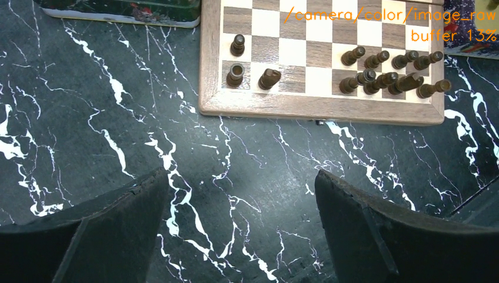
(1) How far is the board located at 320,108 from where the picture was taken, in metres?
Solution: 0.28
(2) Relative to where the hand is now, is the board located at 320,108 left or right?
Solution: right
